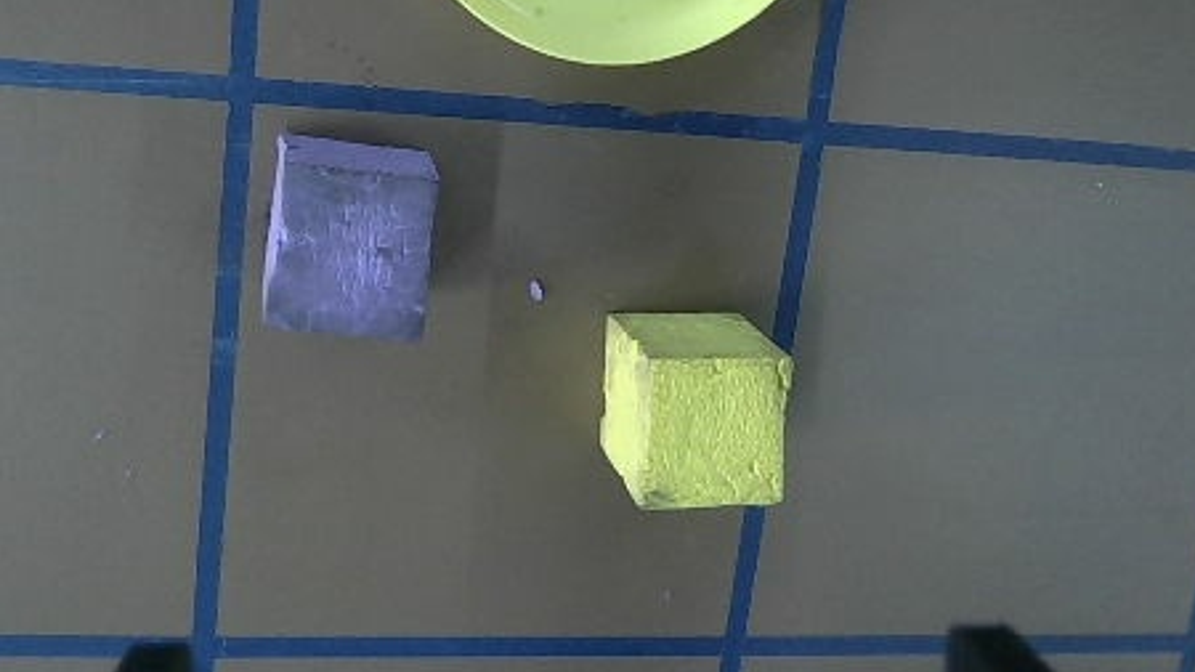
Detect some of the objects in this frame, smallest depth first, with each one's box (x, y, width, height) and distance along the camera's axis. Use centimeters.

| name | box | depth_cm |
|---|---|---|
| purple cube | [263, 135, 175, 208] | 43.7 |
| yellow cube | [600, 313, 194, 197] | 46.9 |

